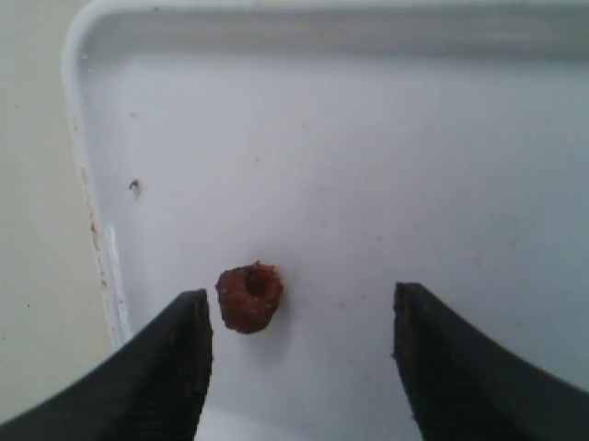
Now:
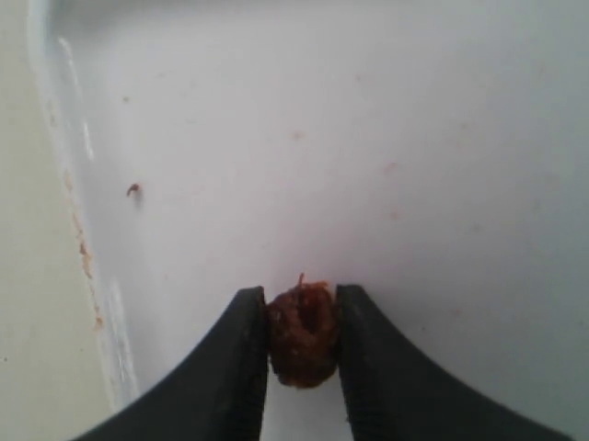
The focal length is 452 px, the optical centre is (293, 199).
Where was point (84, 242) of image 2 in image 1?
[94, 223]
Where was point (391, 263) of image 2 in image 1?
[323, 258]
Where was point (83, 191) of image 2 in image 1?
[96, 184]
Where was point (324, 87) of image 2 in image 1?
[280, 127]
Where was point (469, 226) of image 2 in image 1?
[377, 237]
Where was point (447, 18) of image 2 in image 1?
[366, 90]
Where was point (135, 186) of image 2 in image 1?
[136, 182]
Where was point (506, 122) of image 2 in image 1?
[404, 167]
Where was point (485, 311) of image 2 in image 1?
[386, 298]
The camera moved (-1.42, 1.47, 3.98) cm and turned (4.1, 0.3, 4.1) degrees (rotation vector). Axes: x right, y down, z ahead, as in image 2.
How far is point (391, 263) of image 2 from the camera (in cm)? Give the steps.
Same point in image 1: (323, 258)
Lens distortion: small
With the camera's turn undone = (323, 258) rotated by (-4.1, -0.3, -4.1) degrees = (326, 289)
Shift in x = 326 - 391 = -65 px
Pixels from centre = 326 - 293 = 33 px
Depth = (focal length * move right - pixels from centre * move ahead) / shift = (452 * (-1.42) - 33 * 3.98) / (-65) = (-641.84 - 131.34) / (-65) = -773.18 / (-65) = 11.9 cm
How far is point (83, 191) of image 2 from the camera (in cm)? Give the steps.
Same point in image 1: (96, 184)
Lens distortion: small
With the camera's turn undone = (96, 184) rotated by (-4.1, -0.3, -4.1) degrees = (94, 231)
Shift in y = 231 - 191 = 40 px
Pixels from centre = 231 - 199 = 32 px
Depth = (focal length * move down - pixels from centre * move ahead) / shift = (452 * 1.47 - 32 * 3.98) / 40 = (664.44 - 127.36) / 40 = 537.08 / 40 = 13.4 cm
